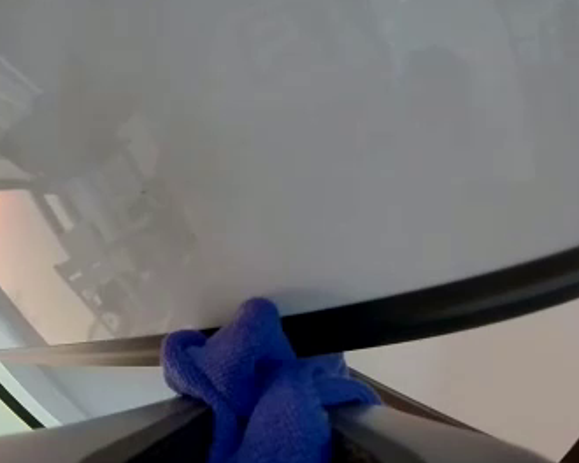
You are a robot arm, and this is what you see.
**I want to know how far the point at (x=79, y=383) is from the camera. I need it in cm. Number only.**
71.5

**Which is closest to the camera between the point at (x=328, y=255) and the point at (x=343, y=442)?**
point at (x=343, y=442)

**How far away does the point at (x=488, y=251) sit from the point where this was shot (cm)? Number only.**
7.2

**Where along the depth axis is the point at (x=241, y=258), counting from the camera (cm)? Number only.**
9.8

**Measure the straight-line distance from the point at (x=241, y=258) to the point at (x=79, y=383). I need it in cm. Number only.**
112.7

